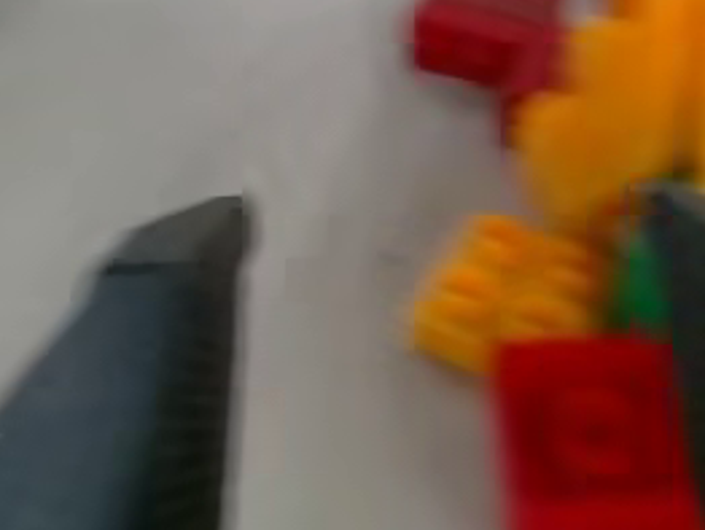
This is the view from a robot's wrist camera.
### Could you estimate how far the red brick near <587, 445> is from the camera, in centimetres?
15.6 centimetres

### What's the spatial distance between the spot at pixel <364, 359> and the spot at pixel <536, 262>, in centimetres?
3.5 centimetres

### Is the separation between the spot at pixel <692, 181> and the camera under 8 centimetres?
no

